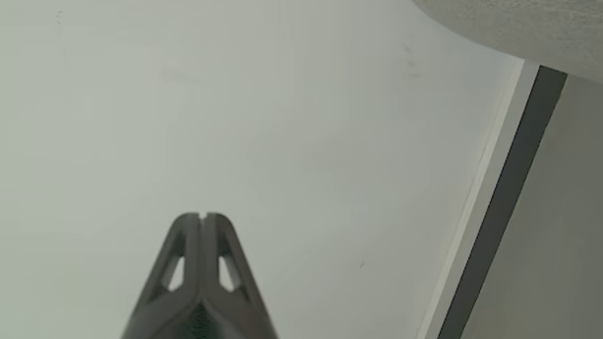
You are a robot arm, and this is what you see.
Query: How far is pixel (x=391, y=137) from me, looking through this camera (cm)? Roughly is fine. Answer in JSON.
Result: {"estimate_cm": 63}
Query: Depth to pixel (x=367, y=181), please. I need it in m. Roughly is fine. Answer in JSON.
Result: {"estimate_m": 0.65}
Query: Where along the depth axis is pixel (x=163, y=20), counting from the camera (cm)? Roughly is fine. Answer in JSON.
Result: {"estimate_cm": 51}
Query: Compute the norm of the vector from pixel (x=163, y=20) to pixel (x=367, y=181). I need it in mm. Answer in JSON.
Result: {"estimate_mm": 324}
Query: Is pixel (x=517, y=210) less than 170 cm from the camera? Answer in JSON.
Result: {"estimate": true}
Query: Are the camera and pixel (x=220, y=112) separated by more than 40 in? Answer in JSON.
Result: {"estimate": false}
